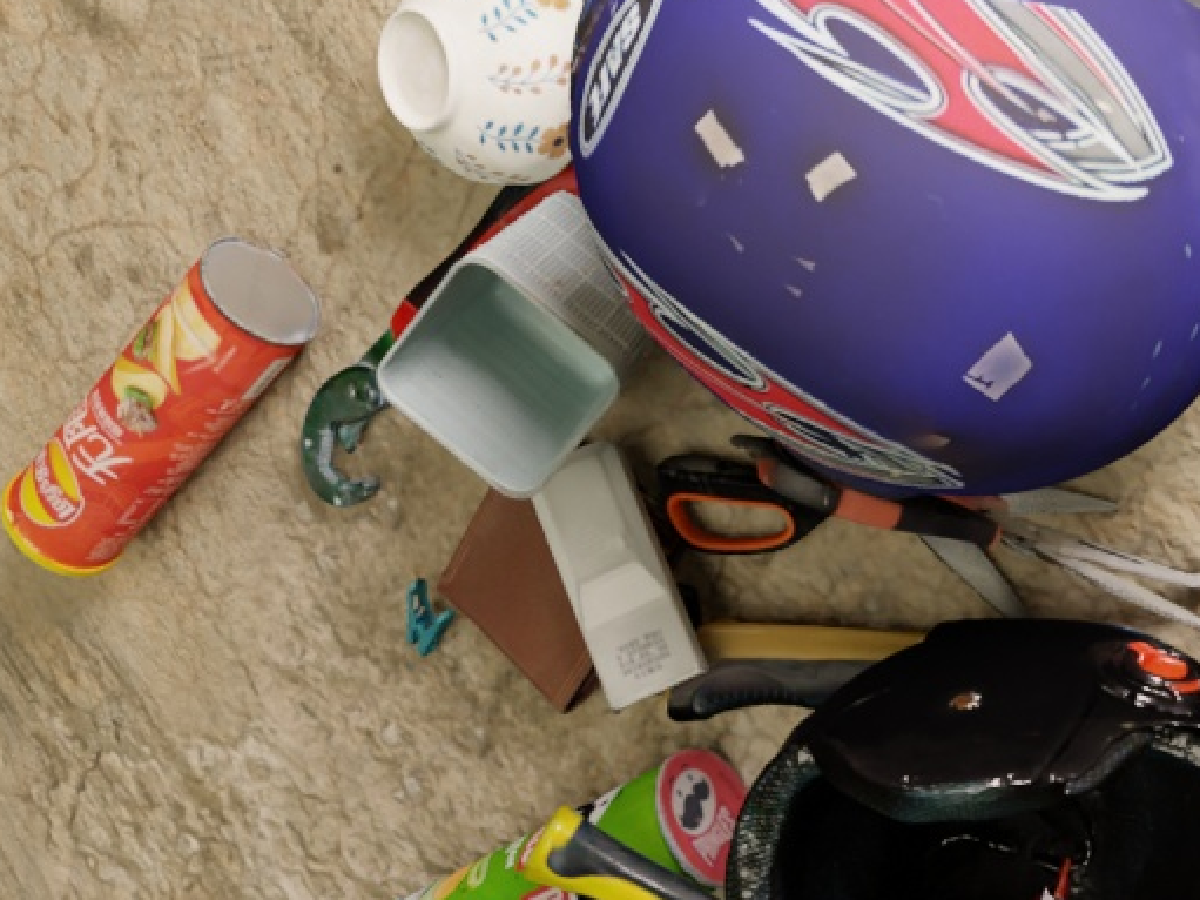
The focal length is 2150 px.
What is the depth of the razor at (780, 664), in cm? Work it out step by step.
Edges: (700, 641), (920, 641)
Actual size parallel to the image plane ≈ 10.4 cm
Size in pixels = 920 − 700 = 220 px
Distance from the camera = focal length × actual size / size in pixels = 2150 × 10.4 / 220 = 101.6 cm
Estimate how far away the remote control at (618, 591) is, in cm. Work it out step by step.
Edges: (571, 454), (659, 694)
Actual size parallel to the image plane ≈ 12.0 cm
Size in pixels = √((659 − 571)² + (694 − 454)²) = 256 px
Distance from the camera = focal length × actual size / size in pixels = 2150 × 12.0 / 256 = 100.8 cm
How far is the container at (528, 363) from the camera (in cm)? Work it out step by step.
Edges: (580, 201), (406, 418)
Actual size parallel to the image plane ≈ 12.7 cm
Size in pixels = √((580 − 406)² + (418 − 201)²) = 278 px
Distance from the camera = focal length × actual size / size in pixels = 2150 × 12.7 / 278 = 98.2 cm
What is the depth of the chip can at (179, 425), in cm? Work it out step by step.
Edges: (286, 260), (34, 562)
Actual size parallel to the image plane ≈ 20.7 cm
Size in pixels = √((286 − 34)² + (562 − 260)²) = 393 px
Distance from the camera = focal length × actual size / size in pixels = 2150 × 20.7 / 393 = 113.2 cm
